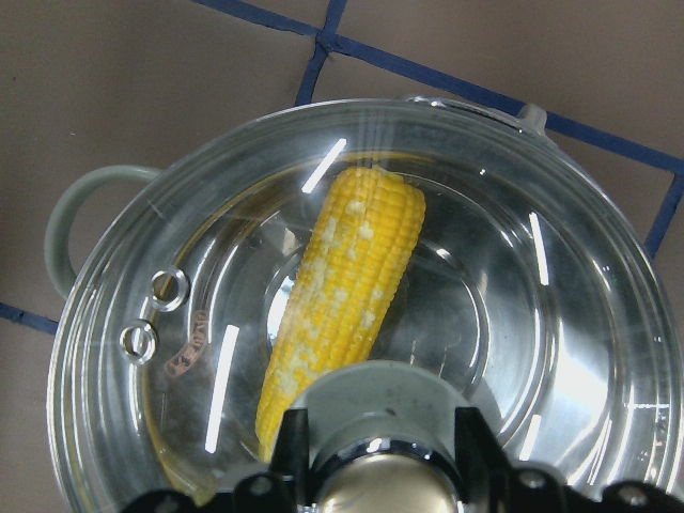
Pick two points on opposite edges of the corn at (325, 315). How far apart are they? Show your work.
Actual size ≈ 4.7 cm
Opposite edges: (288, 300), (376, 335)
Size in the image = √((376 − 288)² + (335 − 300)²) = 95 px
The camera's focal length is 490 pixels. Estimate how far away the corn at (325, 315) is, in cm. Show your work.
Depth = focal length × actual size / size in the image = 490 × 4.7 / 95 = 24.2 cm
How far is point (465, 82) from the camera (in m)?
0.307
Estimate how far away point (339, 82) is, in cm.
31.0
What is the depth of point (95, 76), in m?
0.315
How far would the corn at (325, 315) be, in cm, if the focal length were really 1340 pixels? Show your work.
Depth = focal length × actual size / size in the image = 1340 × 4.7 / 95 = 66.3 cm
